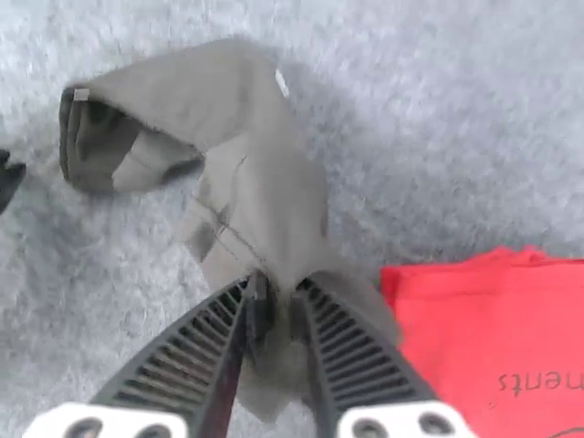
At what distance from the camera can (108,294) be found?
0.282m

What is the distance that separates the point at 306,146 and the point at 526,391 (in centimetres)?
22.3

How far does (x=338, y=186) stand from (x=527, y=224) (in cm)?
15.3

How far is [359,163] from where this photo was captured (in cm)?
30.7

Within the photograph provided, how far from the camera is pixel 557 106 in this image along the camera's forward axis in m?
0.328

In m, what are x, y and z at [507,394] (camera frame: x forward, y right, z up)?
(0.271, 0.136, -0.115)

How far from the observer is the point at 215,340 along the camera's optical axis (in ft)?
0.330

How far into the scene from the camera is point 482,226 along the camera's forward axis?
1.038 ft

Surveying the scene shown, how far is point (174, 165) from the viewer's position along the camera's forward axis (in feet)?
0.916

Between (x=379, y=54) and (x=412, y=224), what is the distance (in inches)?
5.18

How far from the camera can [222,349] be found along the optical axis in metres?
0.096

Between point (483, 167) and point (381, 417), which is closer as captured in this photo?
point (381, 417)

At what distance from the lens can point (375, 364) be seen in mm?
93

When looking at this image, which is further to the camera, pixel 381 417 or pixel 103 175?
pixel 103 175

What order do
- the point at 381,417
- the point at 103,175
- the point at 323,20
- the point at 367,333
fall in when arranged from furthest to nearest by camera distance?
the point at 323,20 → the point at 103,175 → the point at 367,333 → the point at 381,417

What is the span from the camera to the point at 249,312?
4.62 inches

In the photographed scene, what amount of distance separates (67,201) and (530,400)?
33.7 cm

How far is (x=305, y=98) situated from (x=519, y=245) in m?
0.200

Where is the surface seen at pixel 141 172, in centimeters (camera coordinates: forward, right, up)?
(25.7, -9.9, 2.9)

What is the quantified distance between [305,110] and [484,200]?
0.504 feet

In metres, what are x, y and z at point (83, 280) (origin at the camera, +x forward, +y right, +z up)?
(0.280, -0.147, -0.042)

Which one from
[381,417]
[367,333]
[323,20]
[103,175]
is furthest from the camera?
[323,20]

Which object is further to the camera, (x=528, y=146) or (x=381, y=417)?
(x=528, y=146)
